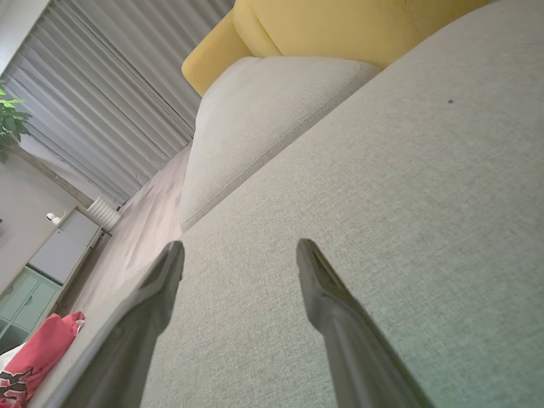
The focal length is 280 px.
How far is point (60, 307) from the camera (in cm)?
251.7
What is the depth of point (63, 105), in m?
3.443
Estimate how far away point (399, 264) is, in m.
0.166
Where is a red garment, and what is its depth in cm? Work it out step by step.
Location: (12, 387)
Edges: (22, 346), (49, 370)
Size in pixels = √((49 - 22)² + (370 - 346)²) = 36 px
Real size ≈ 6.3 cm
Distance = focal length × real size / size in pixels = 280 × 6.3 / 36 = 49.0 cm
